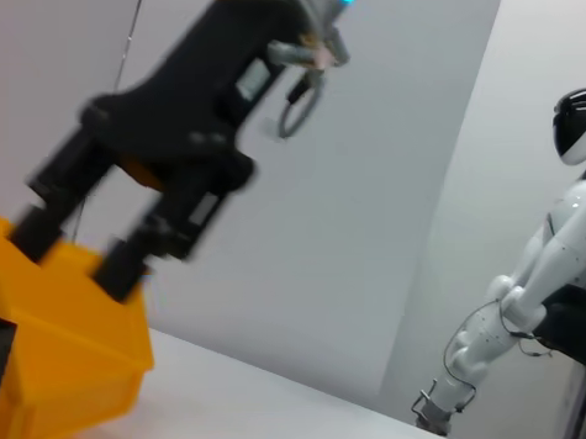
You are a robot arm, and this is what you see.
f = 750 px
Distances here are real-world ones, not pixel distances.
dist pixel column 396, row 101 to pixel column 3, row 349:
58.5 centimeters.
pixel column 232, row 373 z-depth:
78.9 centimeters.
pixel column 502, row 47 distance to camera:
247.5 centimeters.
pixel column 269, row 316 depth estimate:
86.9 centimeters.
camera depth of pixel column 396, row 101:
84.6 centimeters.
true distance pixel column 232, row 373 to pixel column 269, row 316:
10.1 centimeters.
